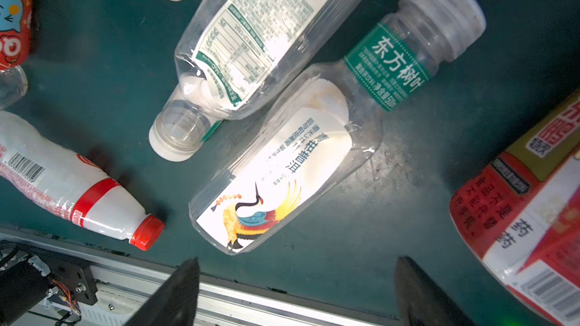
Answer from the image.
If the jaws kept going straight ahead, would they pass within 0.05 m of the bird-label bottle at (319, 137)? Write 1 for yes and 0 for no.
1
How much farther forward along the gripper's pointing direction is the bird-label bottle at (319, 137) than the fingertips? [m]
That'd be 0.056 m.
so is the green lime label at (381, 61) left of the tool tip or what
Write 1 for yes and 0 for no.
0
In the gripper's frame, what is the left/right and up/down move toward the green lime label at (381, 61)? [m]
You'd move 0.046 m right and 0.059 m up.
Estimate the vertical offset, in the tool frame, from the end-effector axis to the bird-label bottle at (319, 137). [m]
It's 0.023 m up.
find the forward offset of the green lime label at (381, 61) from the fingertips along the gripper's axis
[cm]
Around 6.5 cm forward.
